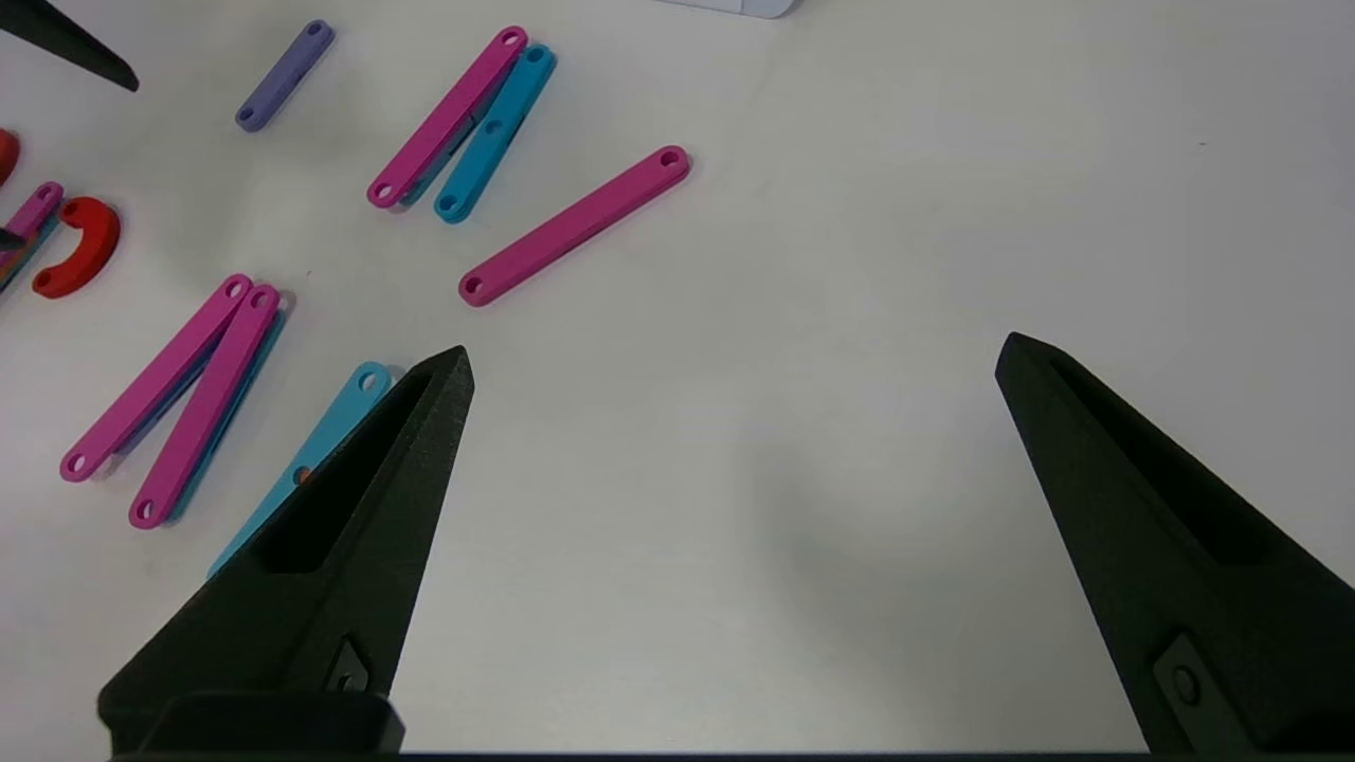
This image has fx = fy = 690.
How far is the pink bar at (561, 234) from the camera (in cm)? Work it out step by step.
Real size: about 12.7 cm
Edges: (462, 297), (686, 155)
Size in the image = sqrt((686 - 462)^2 + (297 - 155)^2) = 265 px
Depth = focal length * real size / size in the image = 690 * 12.7 / 265 = 33.1 cm
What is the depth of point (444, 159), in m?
0.372
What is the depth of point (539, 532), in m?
0.282
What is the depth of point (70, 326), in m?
0.393
